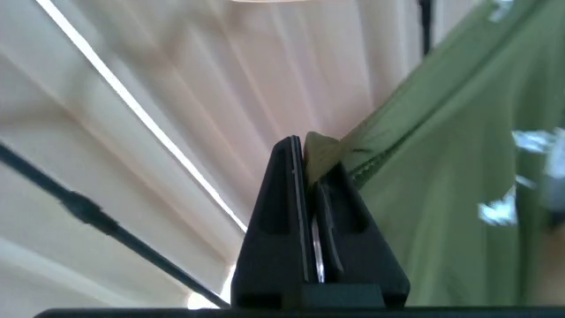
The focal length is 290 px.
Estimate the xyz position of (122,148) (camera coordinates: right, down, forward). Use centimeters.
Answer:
(-37.2, -2.2, 69.1)

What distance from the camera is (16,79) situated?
529mm

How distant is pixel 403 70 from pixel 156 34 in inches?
30.26

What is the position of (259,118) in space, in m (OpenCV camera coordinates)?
(-0.053, -0.108, 0.803)

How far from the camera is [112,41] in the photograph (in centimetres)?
53.4

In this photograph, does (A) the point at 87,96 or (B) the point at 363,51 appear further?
(B) the point at 363,51

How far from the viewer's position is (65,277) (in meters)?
0.79

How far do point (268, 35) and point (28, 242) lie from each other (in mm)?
735

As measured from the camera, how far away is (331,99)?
0.91 metres

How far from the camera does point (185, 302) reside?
112.5 centimetres

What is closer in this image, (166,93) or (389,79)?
(166,93)

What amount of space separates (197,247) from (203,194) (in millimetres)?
271

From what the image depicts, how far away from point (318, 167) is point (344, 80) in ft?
2.78

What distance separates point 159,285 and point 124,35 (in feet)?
2.71

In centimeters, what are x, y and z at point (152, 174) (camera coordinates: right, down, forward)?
(-32.9, 4.3, 75.9)

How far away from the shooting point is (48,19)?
0.48 metres

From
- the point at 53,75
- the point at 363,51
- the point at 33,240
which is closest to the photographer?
the point at 53,75

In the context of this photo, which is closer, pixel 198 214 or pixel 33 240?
pixel 33 240

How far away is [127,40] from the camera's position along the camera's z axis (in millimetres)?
559

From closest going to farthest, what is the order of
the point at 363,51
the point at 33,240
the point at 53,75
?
the point at 53,75 < the point at 33,240 < the point at 363,51

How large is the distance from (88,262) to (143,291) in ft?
0.83

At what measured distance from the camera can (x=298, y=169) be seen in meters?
0.10

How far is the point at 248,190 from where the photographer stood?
37.46 inches
